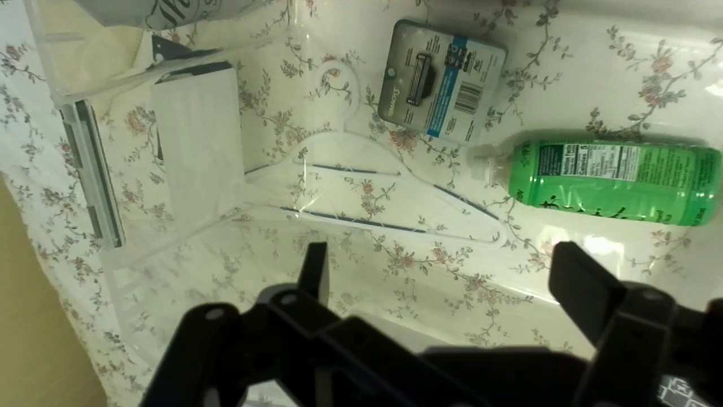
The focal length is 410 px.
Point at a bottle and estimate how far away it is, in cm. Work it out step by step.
Pixel: (651, 182)
Endpoints: (592, 214), (597, 141)
Span in the image = sqrt((597 - 592)**2 + (214 - 141)**2) = 73 px
True span ~ 7.0 cm
Distance = focal length * true span / span in the image = 410 * 7.0 / 73 = 39.3 cm
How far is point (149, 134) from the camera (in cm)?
65.2
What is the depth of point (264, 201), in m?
0.627
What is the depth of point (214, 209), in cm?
44.1
